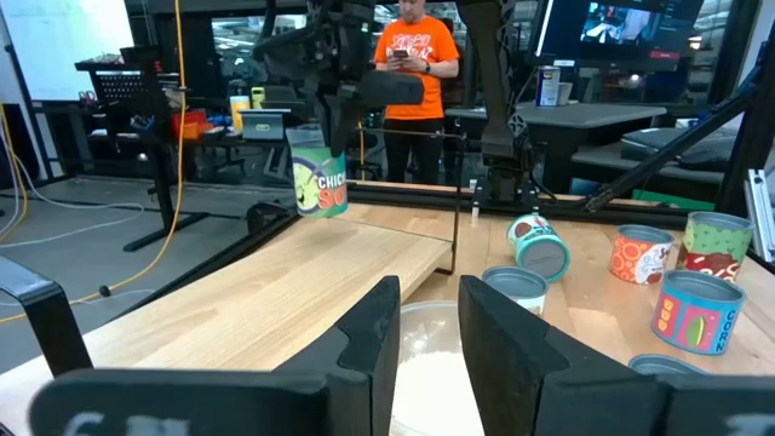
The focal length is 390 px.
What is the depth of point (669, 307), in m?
0.377
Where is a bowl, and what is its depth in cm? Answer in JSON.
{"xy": [431, 344], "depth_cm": 36.1}
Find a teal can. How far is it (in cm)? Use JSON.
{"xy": [541, 250], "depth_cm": 47.9}
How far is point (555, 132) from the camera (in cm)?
100.3
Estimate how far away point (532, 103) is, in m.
1.247
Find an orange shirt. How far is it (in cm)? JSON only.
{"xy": [424, 38], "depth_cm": 223.9}
